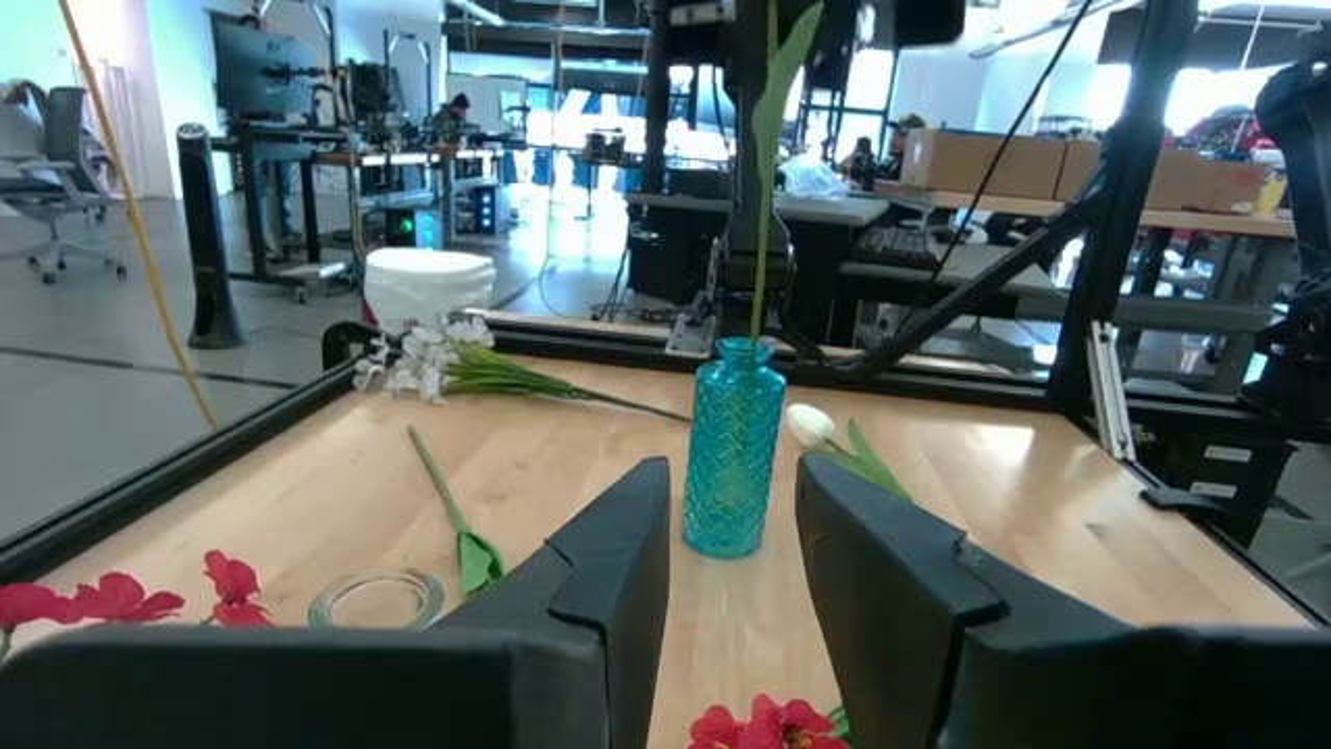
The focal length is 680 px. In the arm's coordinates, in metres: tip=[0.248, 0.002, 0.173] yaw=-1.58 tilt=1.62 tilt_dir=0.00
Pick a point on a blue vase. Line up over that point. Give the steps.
Blue vase: at (741, 388)
Spot straight below the gripper: below the picture
Error right in the picture ≈ 0.034 m
Error up in the picture ≈ 0.273 m
Picture right, in the arm's axes = (cos(yaw), sin(yaw)) = (cos(-1.58), sin(-1.58)) = (-0.009, -1.000)
Picture up, in the arm's axes = (-sin(yaw), cos(yaw)) = (1.000, -0.009)
Move = error right × picture right + error up × picture up = 0.034 × (-0.009, -1.000) + 0.273 × (1.000, -0.009) = (0.273, -0.036) m
Target = tip + move = (0.248, 0.002) + (0.273, -0.036) = (0.521, -0.034) m
Length of the move = √(0.273² + (-0.036)²) = 0.275 m
Lined up already (within 0.02 m)? 0.275 ≥ 0.02, so no
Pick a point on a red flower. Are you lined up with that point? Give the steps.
Red flower: at (113, 602)
Spot straight below the gripper: below the picture
Error right in the picture ≈ -0.204 m
Error up in the picture ≈ 0.106 m
Picture right, in the arm's axes = (cos(yaw), sin(yaw)) = (cos(-1.58), sin(-1.58)) = (-0.009, -1.000)
Picture up, in the arm's axes = (-sin(yaw), cos(yaw)) = (1.000, -0.009)
Move = error right × picture right + error up × picture up = -0.204 × (-0.009, -1.000) + 0.106 × (1.000, -0.009) = (0.108, 0.203) m
Target = tip + move = (0.248, 0.002) + (0.108, 0.203) = (0.356, 0.205) m
Length of the move = √(0.108² + 0.203²) = 0.230 m
Lined up (within 0.02 m)? 0.230 ≥ 0.02, so no
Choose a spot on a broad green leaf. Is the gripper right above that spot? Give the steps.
Broad green leaf: at (479, 554)
Spot straight below the gripper: below the picture
Error right in the picture ≈ -0.107 m
Error up in the picture ≈ 0.234 m
Picture right, in the arm's axes = (cos(yaw), sin(yaw)) = (cos(-1.58), sin(-1.58)) = (-0.009, -1.000)
Picture up, in the arm's axes = (-sin(yaw), cos(yaw)) = (1.000, -0.009)
Move = error right × picture right + error up × picture up = -0.107 × (-0.009, -1.000) + 0.234 × (1.000, -0.009) = (0.235, 0.105) m
Target = tip + move = (0.248, 0.002) + (0.235, 0.105) = (0.483, 0.107) m
Length of the move = √(0.235² + 0.105²) = 0.257 m
Lined up (within 0.02 m)? 0.257 ≥ 0.02, so no
